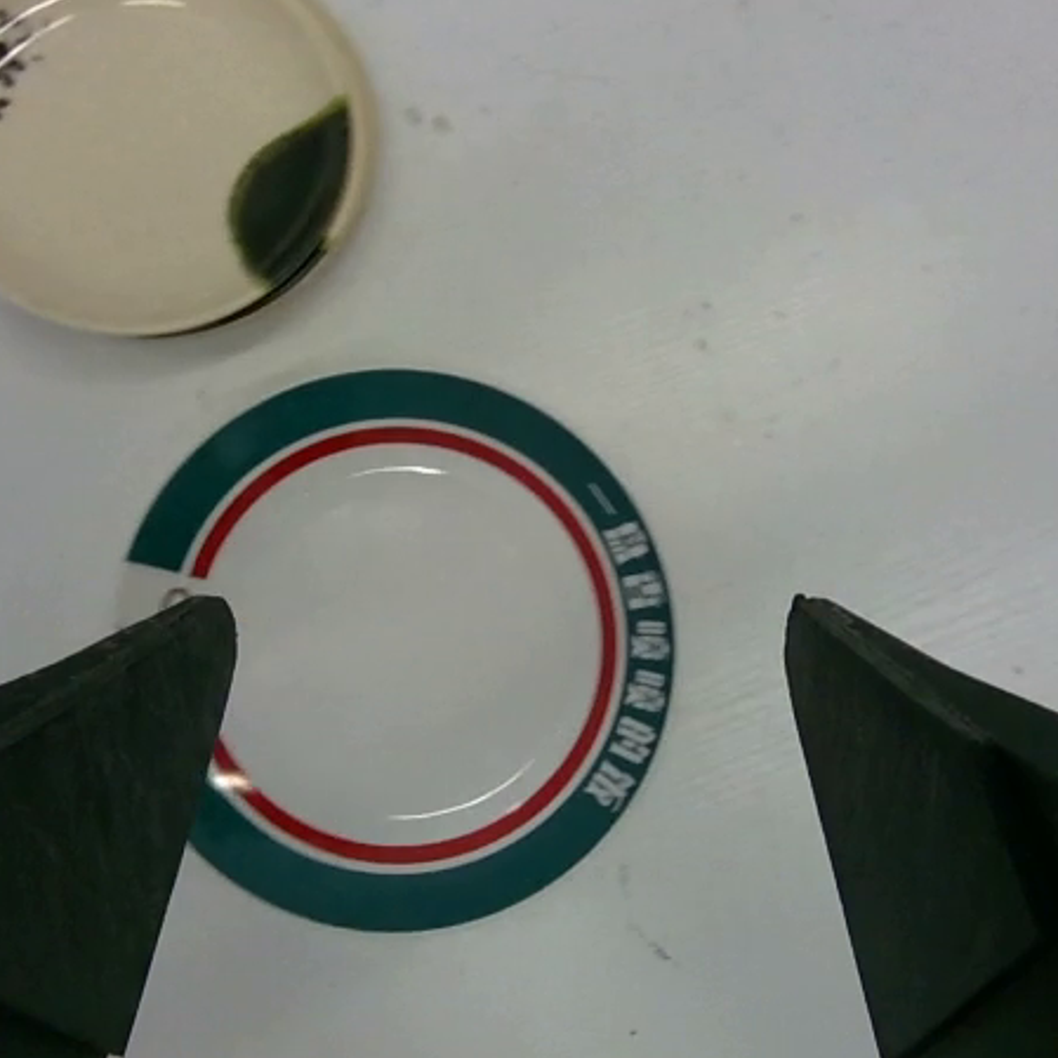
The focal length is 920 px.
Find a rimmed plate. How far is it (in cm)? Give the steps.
Location: (406, 644)
Opposite edges: (325, 377), (491, 913)
Size in the image = √((491 − 325)² + (913 − 377)²) = 561 px
Physical size ≈ 21.6 cm
Distance from the camera = focal length × physical size / size in the image = 920 × 21.6 / 561 = 35.4 cm
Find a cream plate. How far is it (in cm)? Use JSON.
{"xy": [135, 128], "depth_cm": 33.9}
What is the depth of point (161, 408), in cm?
35.6
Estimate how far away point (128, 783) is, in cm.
11.3
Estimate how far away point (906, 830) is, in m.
0.103
